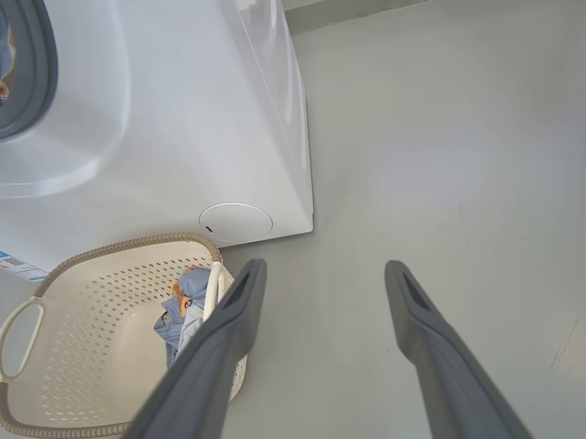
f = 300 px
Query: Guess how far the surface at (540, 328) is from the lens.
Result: Somewhere near 12.9 in.
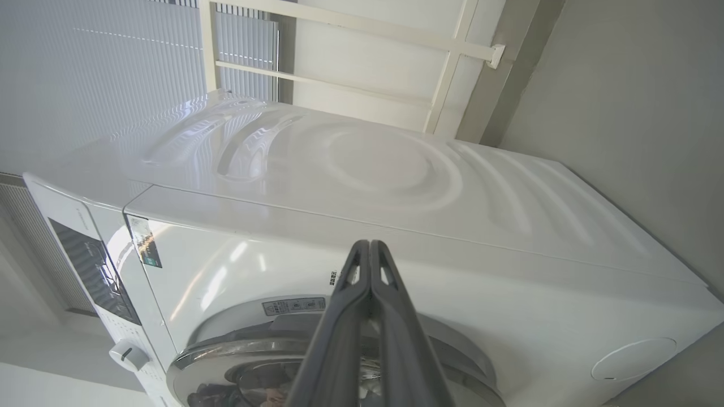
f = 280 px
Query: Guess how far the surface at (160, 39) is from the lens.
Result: Somewhere near 33.9 in.
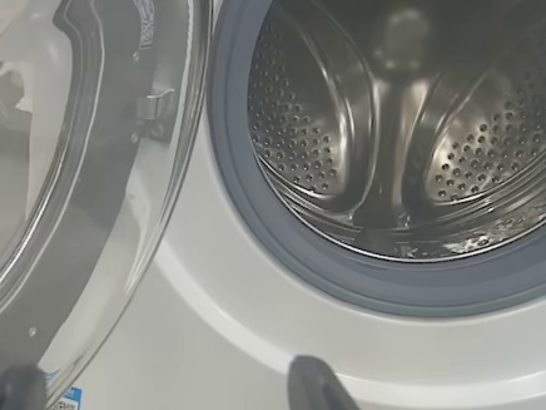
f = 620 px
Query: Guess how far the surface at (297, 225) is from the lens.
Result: Somewhere near 18.9 in.
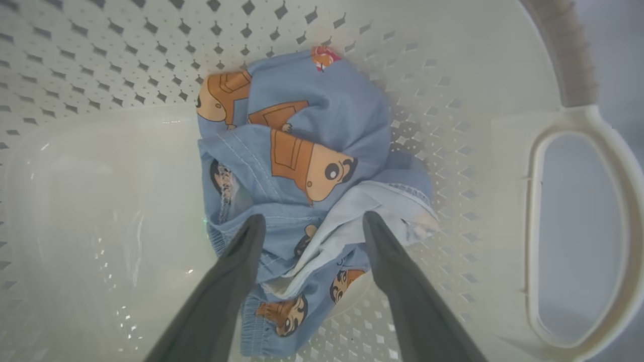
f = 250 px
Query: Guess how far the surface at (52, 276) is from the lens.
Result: Somewhere near 5.0 in.
